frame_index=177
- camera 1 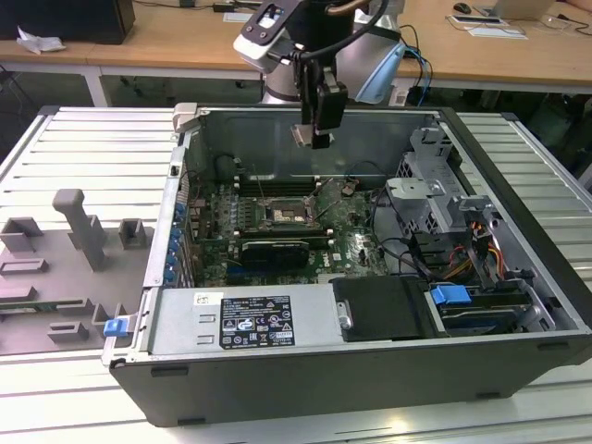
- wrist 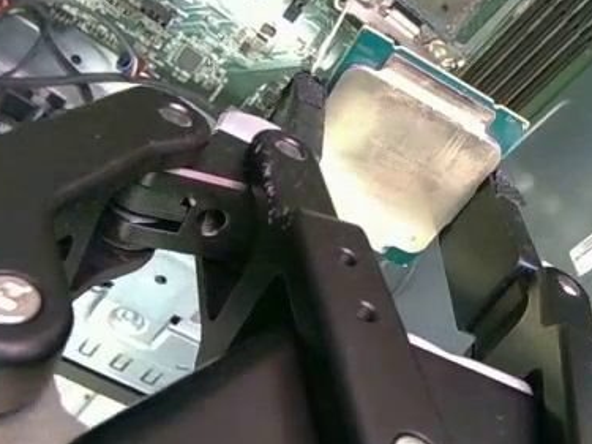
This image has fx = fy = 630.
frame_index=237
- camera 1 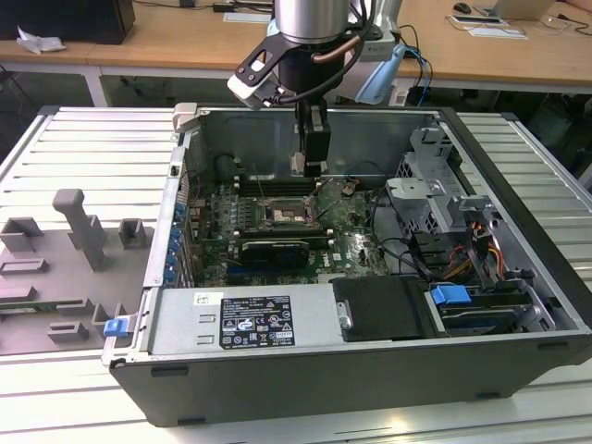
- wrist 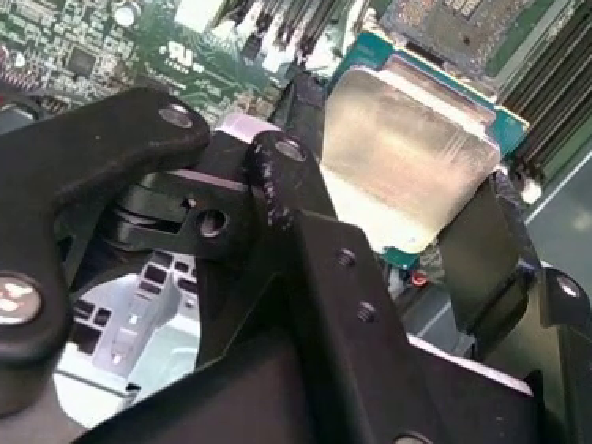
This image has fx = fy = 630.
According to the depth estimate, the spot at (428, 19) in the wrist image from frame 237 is 254 mm from the camera.
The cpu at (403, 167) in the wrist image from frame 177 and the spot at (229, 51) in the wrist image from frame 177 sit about 204 mm from each other.
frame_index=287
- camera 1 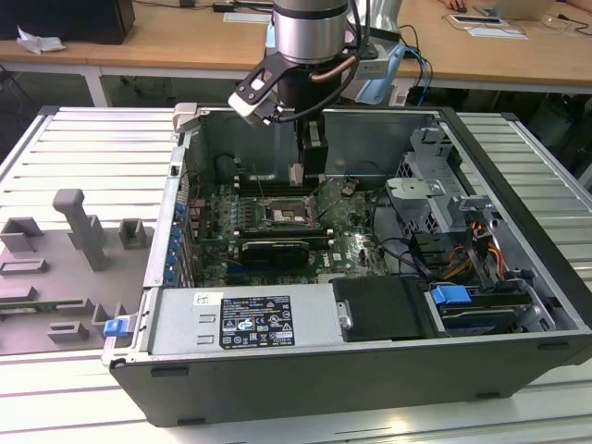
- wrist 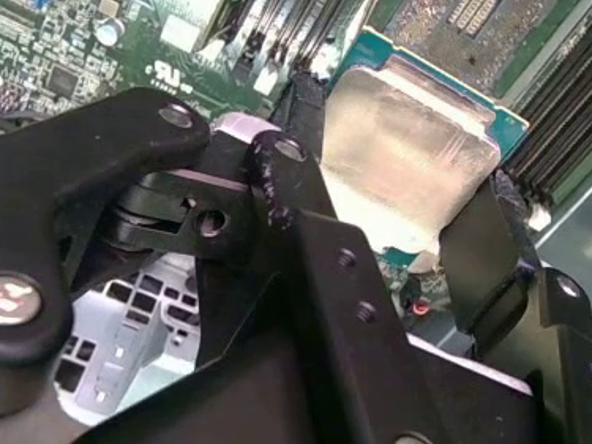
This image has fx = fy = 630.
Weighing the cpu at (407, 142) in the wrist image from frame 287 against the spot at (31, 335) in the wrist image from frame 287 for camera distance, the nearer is the spot at (31, 335) in the wrist image from frame 287.
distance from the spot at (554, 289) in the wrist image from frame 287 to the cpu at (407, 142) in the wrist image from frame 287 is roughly 46 mm
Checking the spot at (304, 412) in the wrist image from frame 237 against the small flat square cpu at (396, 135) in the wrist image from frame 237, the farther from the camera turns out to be the small flat square cpu at (396, 135) in the wrist image from frame 237.
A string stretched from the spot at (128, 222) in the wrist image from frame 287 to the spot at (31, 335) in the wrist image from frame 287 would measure 40 mm.
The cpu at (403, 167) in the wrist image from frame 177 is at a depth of 144 mm.
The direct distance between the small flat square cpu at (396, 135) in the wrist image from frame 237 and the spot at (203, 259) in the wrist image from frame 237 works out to 54 mm.
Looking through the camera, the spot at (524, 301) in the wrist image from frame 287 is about 116 mm away.
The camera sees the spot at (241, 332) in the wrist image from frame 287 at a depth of 96 mm.
